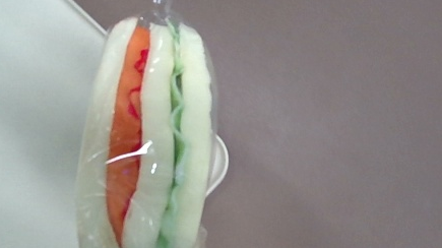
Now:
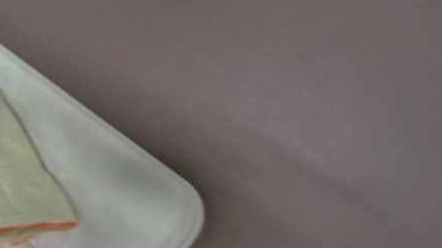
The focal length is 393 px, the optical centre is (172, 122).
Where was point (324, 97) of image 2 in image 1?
[336, 82]
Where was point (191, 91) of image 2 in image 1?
[230, 63]
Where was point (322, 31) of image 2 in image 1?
[343, 28]
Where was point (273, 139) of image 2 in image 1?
[291, 112]
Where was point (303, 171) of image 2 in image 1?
[310, 140]
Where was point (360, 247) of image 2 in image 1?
[344, 206]
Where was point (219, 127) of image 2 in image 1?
[249, 96]
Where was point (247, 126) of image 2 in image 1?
[271, 98]
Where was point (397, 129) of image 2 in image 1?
[387, 116]
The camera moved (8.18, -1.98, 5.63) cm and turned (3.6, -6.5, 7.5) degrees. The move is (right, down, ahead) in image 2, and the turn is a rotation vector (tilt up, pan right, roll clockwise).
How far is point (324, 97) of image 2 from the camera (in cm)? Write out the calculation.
In image 1: (336, 82)
Lens distortion: small
Without the rotation = (336, 82) rotated by (-3.6, 6.5, -7.5) degrees = (384, 80)
Parallax in x = 384 − 324 = 60 px
Pixels from centre = 384 − 172 = 212 px
Depth = (focal length × move right − pixels from centre × move ahead) / parallax = (393 × 8.18 − 212 × 5.63) / 60 = (3214.74 − 1193.56) / 60 = 2021.18 / 60 = 33.7 cm
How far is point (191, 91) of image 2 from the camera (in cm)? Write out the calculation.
In image 1: (230, 63)
Lens distortion: small
Without the rotation = (230, 63) rotated by (-3.6, 6.5, -7.5) degrees = (269, 77)
Parallax in x = 269 − 191 = 78 px
Pixels from centre = 269 − 172 = 97 px
Depth = (focal length × move right − pixels from centre × move ahead) / parallax = (393 × 8.18 − 97 × 5.63) / 78 = (3214.74 − 546.11) / 78 = 2668.63 / 78 = 34.2 cm
